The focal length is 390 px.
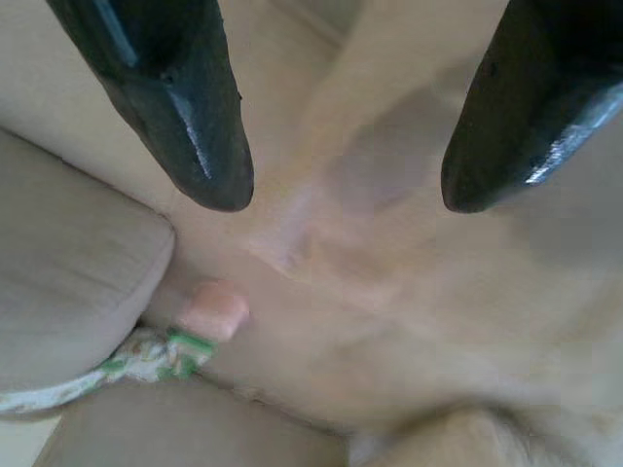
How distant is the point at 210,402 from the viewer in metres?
0.789

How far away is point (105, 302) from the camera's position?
1.205ft

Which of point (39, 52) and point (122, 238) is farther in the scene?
point (122, 238)

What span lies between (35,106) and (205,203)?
1.178 feet

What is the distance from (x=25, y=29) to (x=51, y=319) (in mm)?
234

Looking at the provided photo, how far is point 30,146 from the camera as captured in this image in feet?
1.245

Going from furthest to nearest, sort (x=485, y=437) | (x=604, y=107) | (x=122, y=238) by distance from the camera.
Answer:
(x=485, y=437) → (x=122, y=238) → (x=604, y=107)

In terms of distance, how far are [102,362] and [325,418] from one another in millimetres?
464

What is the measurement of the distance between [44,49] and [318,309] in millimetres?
359

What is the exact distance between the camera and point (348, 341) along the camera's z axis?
511 mm

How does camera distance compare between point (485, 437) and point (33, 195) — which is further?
point (485, 437)

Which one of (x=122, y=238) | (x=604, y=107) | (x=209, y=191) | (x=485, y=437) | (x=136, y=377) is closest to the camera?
(x=604, y=107)

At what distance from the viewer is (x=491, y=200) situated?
92 millimetres

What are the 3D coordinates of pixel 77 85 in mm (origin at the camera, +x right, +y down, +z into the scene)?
(-196, -129, 320)

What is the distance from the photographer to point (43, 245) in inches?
13.50

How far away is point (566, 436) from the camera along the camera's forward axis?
549mm

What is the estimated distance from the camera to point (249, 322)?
0.540m

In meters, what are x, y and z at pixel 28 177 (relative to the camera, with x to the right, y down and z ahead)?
(-0.267, -0.060, 0.362)

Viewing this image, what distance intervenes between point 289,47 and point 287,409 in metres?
0.745

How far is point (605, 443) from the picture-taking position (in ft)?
1.745

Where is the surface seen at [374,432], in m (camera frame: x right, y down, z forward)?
(0.125, 0.398, 0.811)

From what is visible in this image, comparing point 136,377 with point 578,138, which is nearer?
point 578,138

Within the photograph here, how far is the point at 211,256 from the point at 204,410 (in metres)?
0.471
